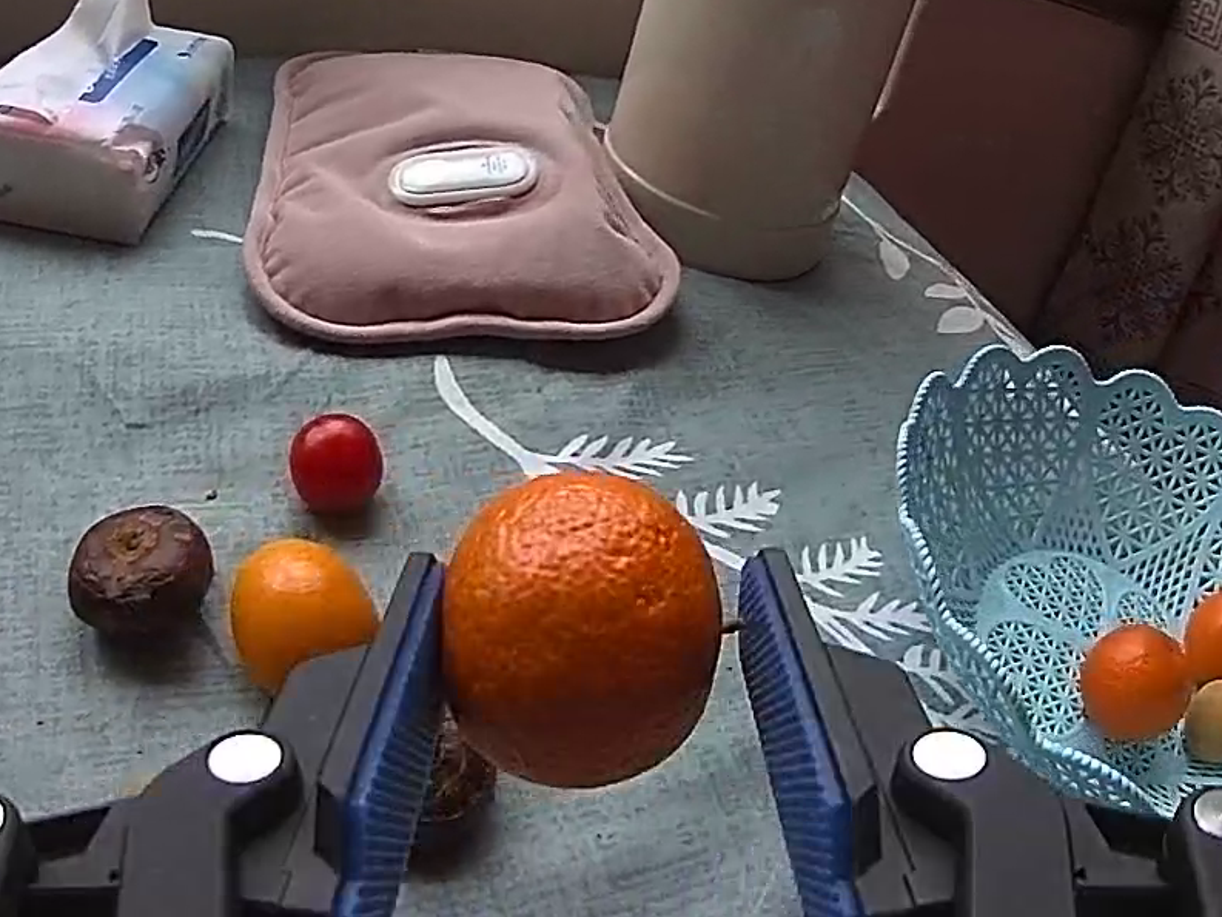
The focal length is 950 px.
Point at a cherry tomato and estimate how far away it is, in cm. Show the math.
Pixel: (336, 461)
Opposite edges: (335, 413), (335, 512)
Apparent size = 512 - 413 = 99 px
Real size: about 2.9 cm
Distance from the camera = focal length * real size / apparent size = 950 * 2.9 / 99 = 27.8 cm
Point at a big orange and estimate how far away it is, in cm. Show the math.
Pixel: (584, 614)
Opposite edges: (443, 630), (720, 630)
Apparent size = 720 - 443 = 277 px
Real size: about 3.2 cm
Distance from the camera = focal length * real size / apparent size = 950 * 3.2 / 277 = 11.0 cm
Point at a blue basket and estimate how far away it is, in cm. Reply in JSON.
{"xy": [1064, 503], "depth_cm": 34.0}
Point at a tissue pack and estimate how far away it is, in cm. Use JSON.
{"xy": [87, 127], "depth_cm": 33.8}
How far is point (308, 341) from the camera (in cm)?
33.4
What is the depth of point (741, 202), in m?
0.433
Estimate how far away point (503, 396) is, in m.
0.332
